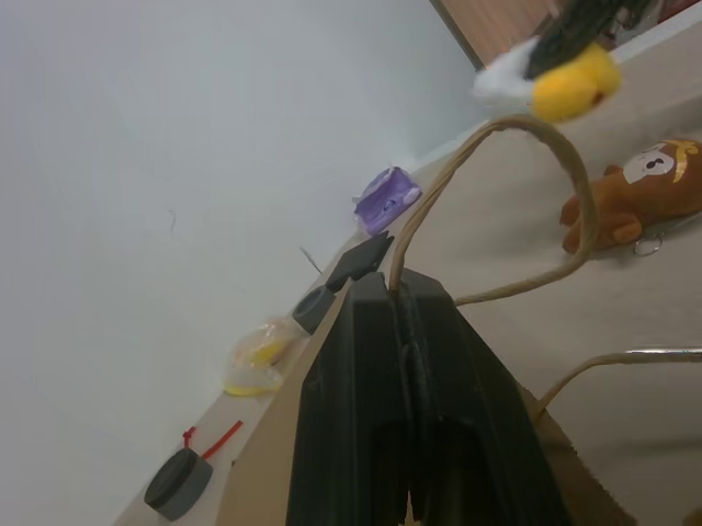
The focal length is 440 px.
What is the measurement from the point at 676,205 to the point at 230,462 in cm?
51.6

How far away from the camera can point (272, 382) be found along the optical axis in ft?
1.906

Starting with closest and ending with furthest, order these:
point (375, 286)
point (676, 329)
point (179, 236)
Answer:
point (375, 286) → point (676, 329) → point (179, 236)

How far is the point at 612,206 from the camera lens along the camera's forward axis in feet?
1.064

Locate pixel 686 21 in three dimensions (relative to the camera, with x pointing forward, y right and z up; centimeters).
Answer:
(58.0, 44.3, 33.0)

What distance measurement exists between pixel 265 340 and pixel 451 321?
56.1 centimetres

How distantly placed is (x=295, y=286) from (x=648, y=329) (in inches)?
25.78

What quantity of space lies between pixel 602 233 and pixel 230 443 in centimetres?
49.3

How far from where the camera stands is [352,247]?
0.847 m

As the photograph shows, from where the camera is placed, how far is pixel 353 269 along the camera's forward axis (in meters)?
0.697

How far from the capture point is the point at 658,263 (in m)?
0.286

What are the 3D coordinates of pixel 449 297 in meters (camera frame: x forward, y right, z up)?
(0.078, 0.017, -0.006)

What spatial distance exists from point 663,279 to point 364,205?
23.55 inches

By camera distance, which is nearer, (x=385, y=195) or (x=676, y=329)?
(x=676, y=329)

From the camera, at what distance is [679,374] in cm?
22.0

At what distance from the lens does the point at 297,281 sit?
0.846m

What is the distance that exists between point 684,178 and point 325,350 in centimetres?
32.2

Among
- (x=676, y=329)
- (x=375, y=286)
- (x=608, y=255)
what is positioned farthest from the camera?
(x=608, y=255)

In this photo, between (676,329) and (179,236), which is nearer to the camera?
(676,329)

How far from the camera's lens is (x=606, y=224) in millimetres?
325

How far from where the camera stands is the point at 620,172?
327mm

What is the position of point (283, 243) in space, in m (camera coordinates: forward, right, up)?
(0.843, -0.139, 0.042)

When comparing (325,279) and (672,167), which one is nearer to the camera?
(672,167)
